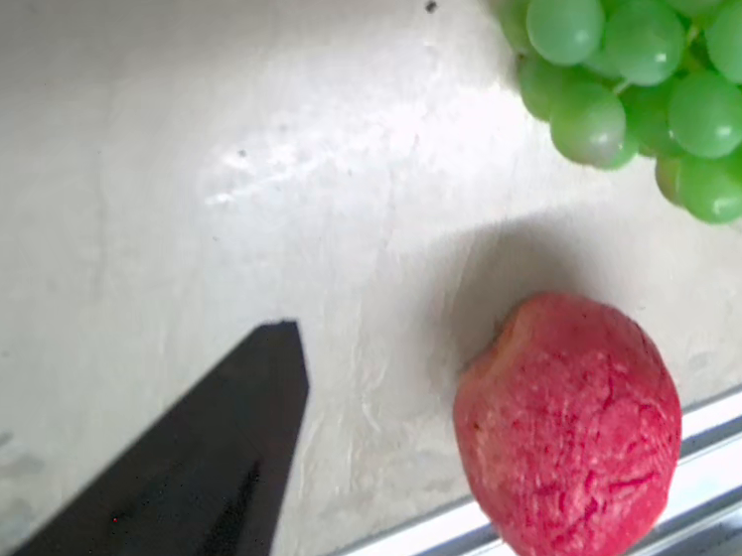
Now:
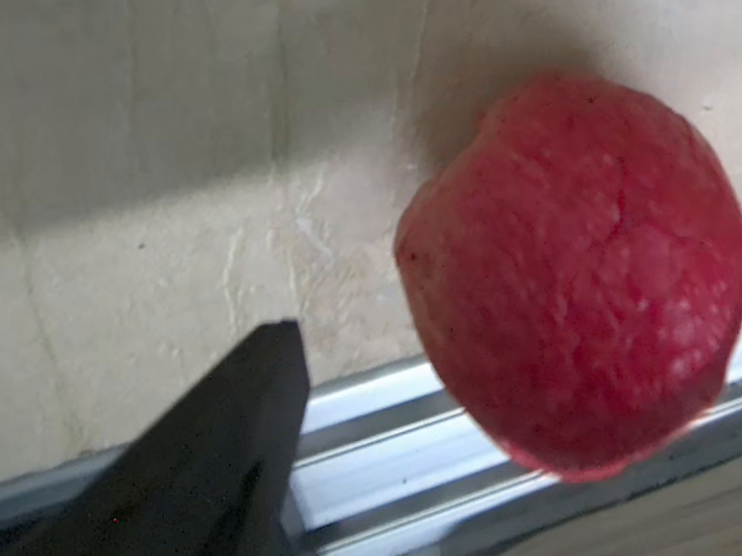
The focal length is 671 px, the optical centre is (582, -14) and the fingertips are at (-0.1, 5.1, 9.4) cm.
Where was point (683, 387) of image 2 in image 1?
[641, 513]
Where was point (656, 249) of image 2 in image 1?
[630, 414]
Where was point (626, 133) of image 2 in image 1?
[608, 337]
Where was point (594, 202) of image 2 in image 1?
[594, 384]
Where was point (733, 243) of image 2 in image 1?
[671, 408]
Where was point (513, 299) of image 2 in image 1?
[547, 452]
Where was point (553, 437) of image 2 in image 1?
[561, 549]
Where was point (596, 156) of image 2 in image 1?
[593, 354]
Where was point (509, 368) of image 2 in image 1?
[540, 499]
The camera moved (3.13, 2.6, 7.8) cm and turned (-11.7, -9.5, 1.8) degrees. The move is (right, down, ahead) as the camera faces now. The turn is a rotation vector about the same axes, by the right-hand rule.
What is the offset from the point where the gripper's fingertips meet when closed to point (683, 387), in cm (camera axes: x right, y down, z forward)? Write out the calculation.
In image 1: (641, 513)
Lens distortion: small
Corrected for the turn = (641, 513) rotated by (11.7, 9.5, -1.8) degrees = (755, 327)
Shift in x = 755 − 683 = 72 px
Pixels from centre = 755 − 582 = 173 px
Depth = (focal length × move right − pixels from centre × move ahead) / shift = (671 × 3.13 − 173 × 7.8) / 72 = (2100.23 − 1349.4) / 72 = 750.83 / 72 = 10.4 cm
Right of the camera ≈ 1.6 cm
Down from the camera ≈ 5.8 cm
Offset = (right, down, depth) − fingertips = (1.6, 5.8, 10.4) − (-0.1, 5.1, 9.4) = (1.7, 0.7, 1.0) cm
Would the fingertips close on that exact spot? maybe
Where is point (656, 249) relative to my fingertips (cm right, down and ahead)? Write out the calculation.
In image 1: (630, 414)
Lens distortion: small
Corrected for the turn = (630, 414) rotated by (11.7, 9.5, -1.8) degrees = (745, 246)
Shift in x = 745 − 656 = 89 px
Pixels from centre = 745 − 582 = 163 px
Depth = (focal length × move right − pixels from centre × move ahead) / shift = (671 × 3.13 − 163 × 7.8) / 89 = (2100.23 − 1271.4) / 89 = 828.83 / 89 = 9.3 cm
Right of the camera ≈ 1.0 cm
Down from the camera ≈ 3.4 cm
Offset = (right, down, depth) − fingertips = (1.0, 3.4, 9.3) − (-0.1, 5.1, 9.4) = (1.1, -1.7, -0.1) cm
Would the fingertips close on that exact spot? maybe
